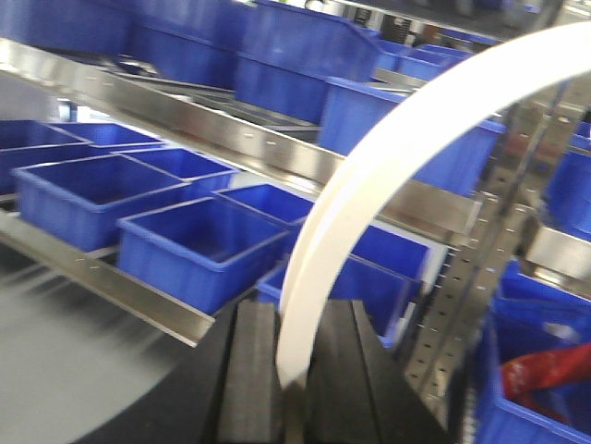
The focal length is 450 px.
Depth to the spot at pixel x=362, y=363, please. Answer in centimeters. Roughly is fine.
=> 9 cm.
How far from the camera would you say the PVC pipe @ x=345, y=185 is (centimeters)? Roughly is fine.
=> 9 cm.
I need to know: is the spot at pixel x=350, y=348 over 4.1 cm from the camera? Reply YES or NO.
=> YES.
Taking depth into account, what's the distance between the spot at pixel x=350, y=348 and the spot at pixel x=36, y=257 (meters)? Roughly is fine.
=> 1.56 m.
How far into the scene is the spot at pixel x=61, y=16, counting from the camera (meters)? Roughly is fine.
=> 1.29 m.
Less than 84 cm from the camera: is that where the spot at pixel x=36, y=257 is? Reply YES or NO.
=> NO.
